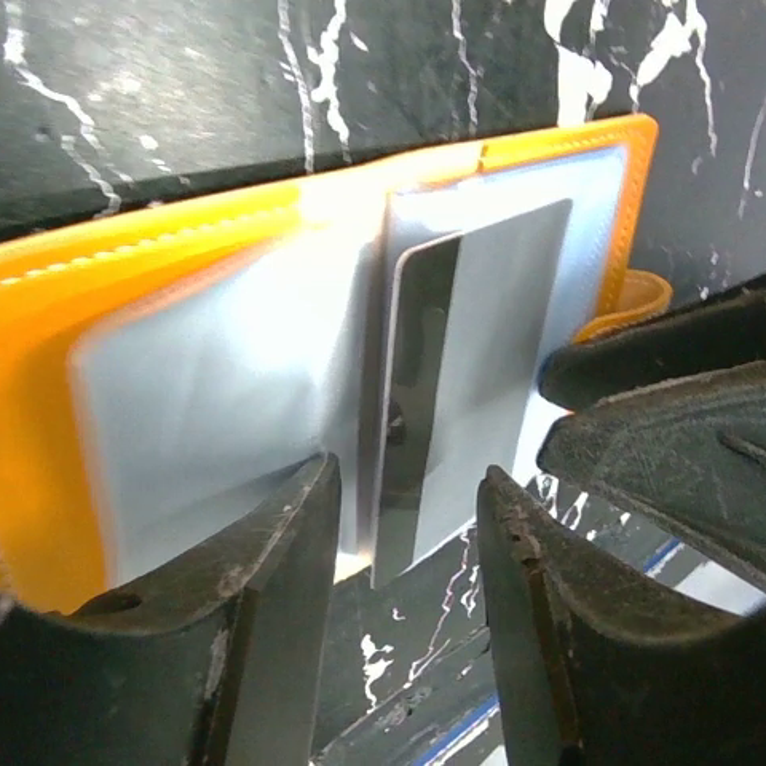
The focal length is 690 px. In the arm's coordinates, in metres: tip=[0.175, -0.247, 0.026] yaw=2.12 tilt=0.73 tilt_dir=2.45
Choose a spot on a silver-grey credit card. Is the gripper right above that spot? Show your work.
Silver-grey credit card: pixel (476, 367)
Where the gripper would land: (395, 465)
Offset right in the image: about 0.024 m
Offset up in the image: about 0.016 m
Image right, in the arm's axes = (cos(yaw), sin(yaw)) = (cos(2.12), sin(2.12)) = (-0.522, 0.853)
Image up, in the arm's axes = (-sin(yaw), cos(yaw)) = (-0.853, -0.522)
Move = offset right * image right + offset up * image up = 0.024 * (-0.522, 0.853) + 0.016 * (-0.853, -0.522) = (-0.026, 0.012) m
New position = tip + move = (0.175, -0.247) + (-0.026, 0.012) = (0.149, -0.235) m
Length of the move = sqrt((-0.026)^2 + 0.012^2) = 0.029 m
Lined up (within 0.02 m)? 0.029 >= 0.02, so no
